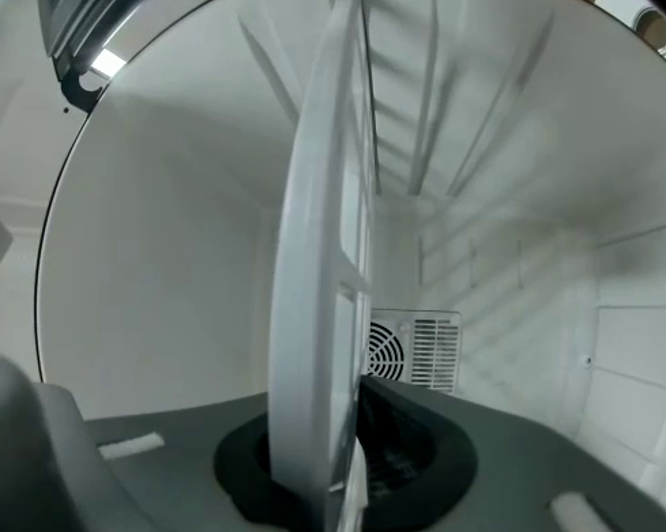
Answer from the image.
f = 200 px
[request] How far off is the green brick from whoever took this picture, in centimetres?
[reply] can't see any green brick
[request] Is there a round fan vent in this image? Reply YES or NO.
[reply] YES
